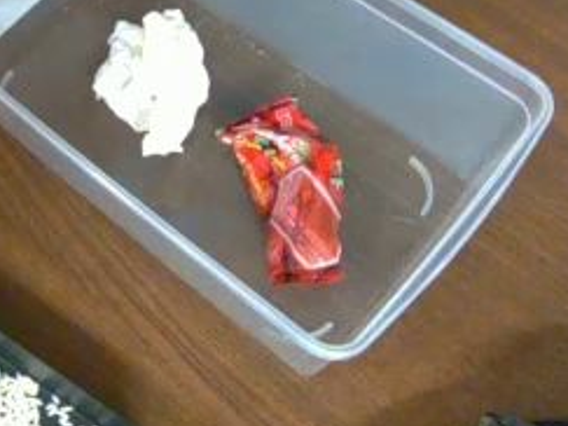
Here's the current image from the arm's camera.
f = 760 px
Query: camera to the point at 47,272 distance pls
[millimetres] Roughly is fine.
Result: 448 millimeters
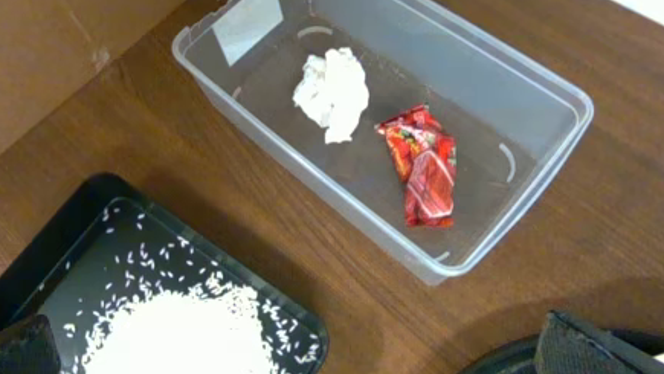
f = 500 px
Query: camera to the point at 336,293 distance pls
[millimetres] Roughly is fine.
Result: 432 millimeters
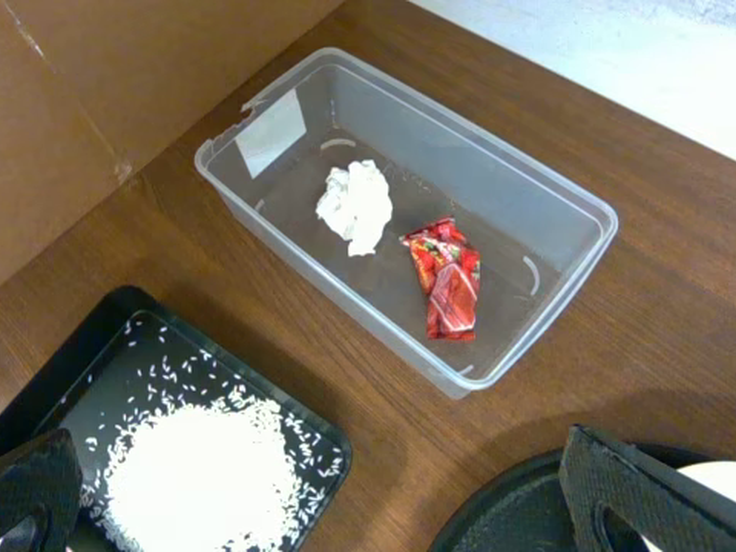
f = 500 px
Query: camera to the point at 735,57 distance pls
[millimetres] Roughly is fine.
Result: 462 millimeters
